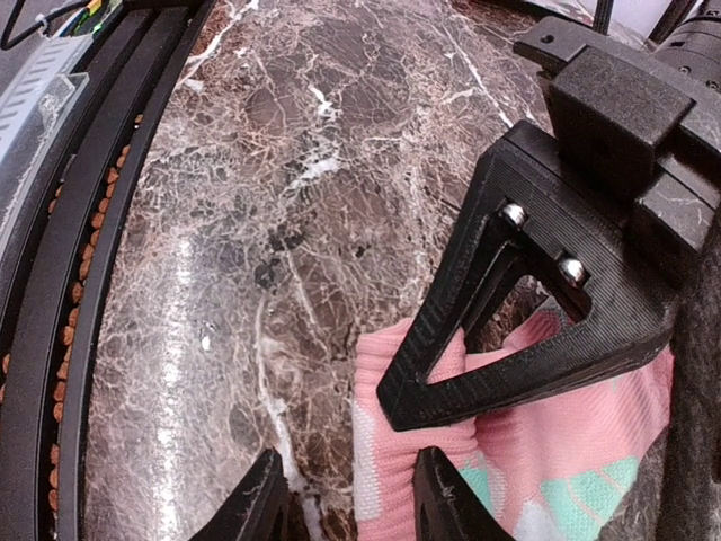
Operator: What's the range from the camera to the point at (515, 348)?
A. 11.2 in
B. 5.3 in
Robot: B.
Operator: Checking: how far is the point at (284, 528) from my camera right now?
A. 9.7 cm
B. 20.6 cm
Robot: A.
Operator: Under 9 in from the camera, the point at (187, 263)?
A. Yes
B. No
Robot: A.
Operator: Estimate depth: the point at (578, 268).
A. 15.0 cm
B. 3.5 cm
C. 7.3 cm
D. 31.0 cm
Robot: C.
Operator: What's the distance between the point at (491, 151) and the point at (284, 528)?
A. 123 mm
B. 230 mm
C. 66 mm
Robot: A.
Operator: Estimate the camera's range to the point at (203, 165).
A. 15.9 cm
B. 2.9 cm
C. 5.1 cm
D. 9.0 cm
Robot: A.
